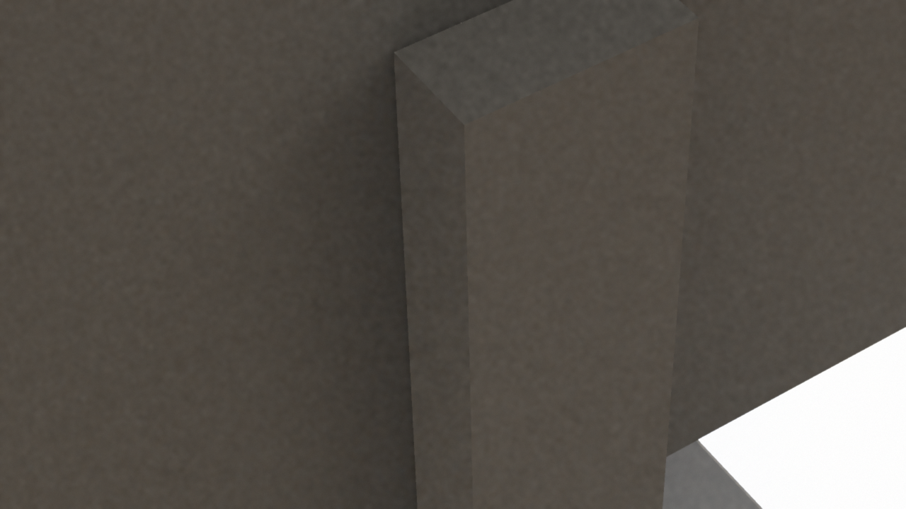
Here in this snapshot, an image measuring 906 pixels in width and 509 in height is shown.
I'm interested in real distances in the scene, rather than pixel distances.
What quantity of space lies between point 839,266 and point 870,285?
19 mm

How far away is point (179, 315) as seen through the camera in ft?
1.504

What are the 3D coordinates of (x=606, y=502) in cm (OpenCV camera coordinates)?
(3.7, 5.9, 54.5)

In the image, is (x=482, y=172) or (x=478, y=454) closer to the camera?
(x=482, y=172)

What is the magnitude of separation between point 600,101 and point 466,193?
33 millimetres

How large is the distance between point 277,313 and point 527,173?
64 millimetres

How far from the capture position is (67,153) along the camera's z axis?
41.4 centimetres

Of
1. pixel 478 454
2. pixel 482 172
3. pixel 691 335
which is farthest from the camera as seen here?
pixel 691 335

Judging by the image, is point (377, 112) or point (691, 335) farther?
point (691, 335)

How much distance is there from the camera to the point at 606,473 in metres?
0.537

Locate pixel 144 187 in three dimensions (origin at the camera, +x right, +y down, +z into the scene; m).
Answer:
(-0.058, -0.013, 0.430)

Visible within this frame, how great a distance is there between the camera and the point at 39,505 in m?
0.471

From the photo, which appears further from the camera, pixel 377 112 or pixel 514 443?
pixel 514 443

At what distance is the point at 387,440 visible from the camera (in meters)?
0.526

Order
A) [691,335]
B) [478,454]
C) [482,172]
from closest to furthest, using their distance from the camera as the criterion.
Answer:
[482,172] < [478,454] < [691,335]

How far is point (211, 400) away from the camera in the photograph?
481mm

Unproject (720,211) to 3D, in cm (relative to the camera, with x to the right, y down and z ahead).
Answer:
(6.4, -1.0, 54.5)

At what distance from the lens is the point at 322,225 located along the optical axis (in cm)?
46.6

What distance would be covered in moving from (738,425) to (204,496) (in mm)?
279

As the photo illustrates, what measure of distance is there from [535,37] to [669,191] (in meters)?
0.054

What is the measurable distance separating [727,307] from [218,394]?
15.1cm

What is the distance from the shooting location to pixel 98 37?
0.401 m

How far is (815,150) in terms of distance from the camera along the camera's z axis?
21.72 inches
